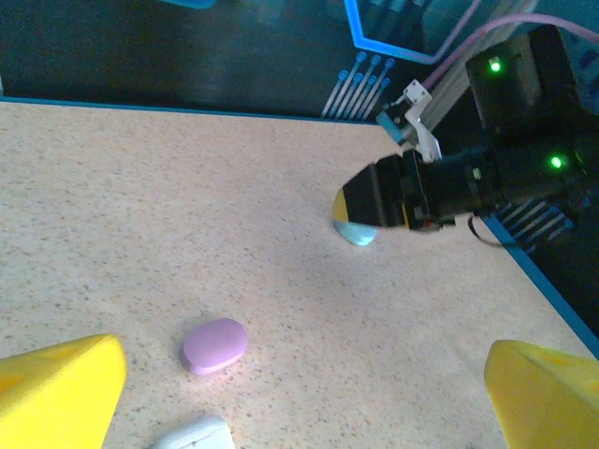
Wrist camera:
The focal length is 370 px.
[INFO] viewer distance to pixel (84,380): 7.8 centimetres
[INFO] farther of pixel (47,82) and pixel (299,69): Pixel (299,69)
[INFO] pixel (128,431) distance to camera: 27.9 centimetres
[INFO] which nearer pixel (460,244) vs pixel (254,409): Pixel (254,409)
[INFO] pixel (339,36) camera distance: 59.1 centimetres
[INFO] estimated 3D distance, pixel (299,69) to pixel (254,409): 51.4 centimetres
